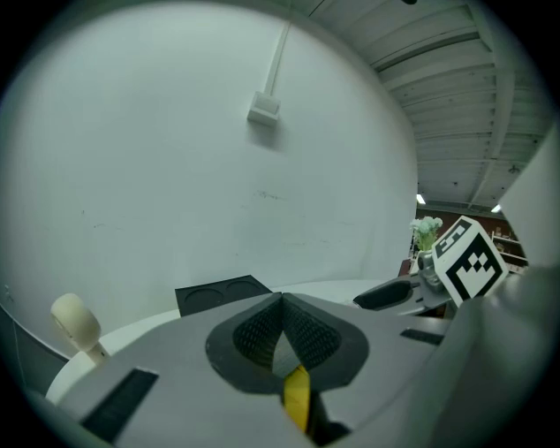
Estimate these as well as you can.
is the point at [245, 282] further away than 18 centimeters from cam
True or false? True.
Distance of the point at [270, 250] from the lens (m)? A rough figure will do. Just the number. 0.44
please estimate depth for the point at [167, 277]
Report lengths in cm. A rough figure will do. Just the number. 30
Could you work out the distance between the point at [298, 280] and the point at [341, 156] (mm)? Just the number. 574
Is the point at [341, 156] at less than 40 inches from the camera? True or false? True.
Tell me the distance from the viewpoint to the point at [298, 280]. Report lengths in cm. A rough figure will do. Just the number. 51
